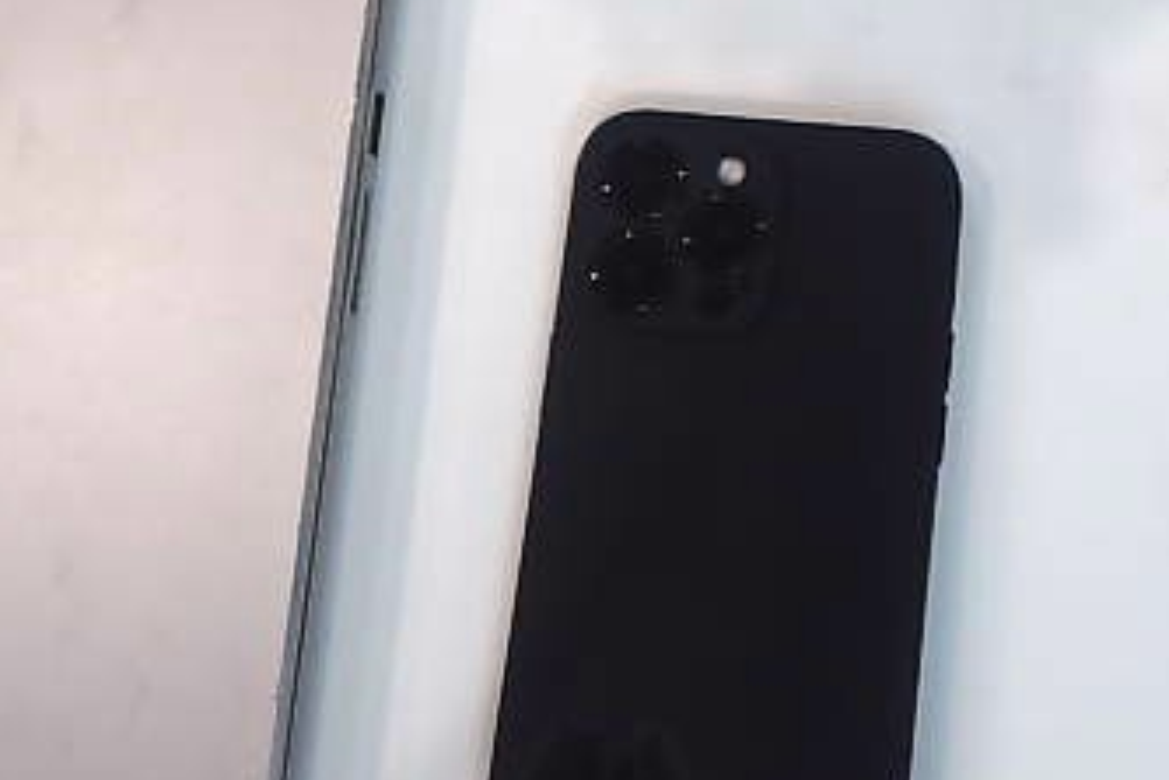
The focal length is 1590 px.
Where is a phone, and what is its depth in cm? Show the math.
Location: (726, 550)
Edges: (525, 528), (926, 567)
Size in the image = √((926 - 525)² + (567 - 528)²) = 403 px
Actual size ≈ 7.7 cm
Depth = focal length × actual size / size in the image = 1590 × 7.7 / 403 = 30.4 cm
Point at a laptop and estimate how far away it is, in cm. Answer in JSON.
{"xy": [1, 120], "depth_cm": 33.7}
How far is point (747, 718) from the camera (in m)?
0.299
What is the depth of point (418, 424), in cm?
33.0
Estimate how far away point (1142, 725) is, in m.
0.300
